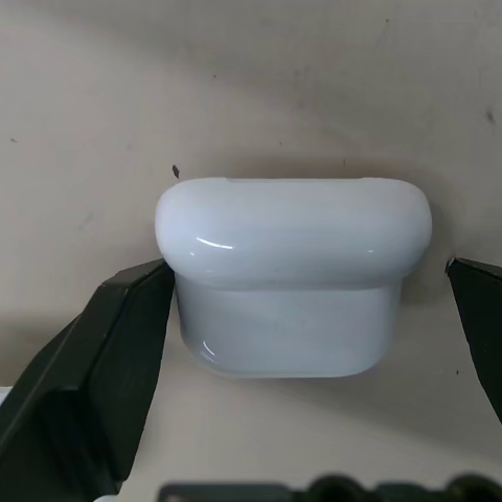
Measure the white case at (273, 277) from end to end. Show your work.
True size ~ 4.6 cm
Edge pixels: (176, 277), (405, 277)
Apparent size = 405 - 176 = 229 px
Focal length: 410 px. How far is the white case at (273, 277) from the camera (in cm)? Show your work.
Distance = focal length * true size / apparent size = 410 * 4.6 / 229 = 8.2 cm
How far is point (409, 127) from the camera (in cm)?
8.9
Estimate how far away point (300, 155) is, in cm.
9.1
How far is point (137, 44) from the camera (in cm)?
8.5
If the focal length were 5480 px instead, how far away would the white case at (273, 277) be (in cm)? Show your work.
Distance = focal length * true size / apparent size = 5480 * 4.6 / 229 = 110.1 cm
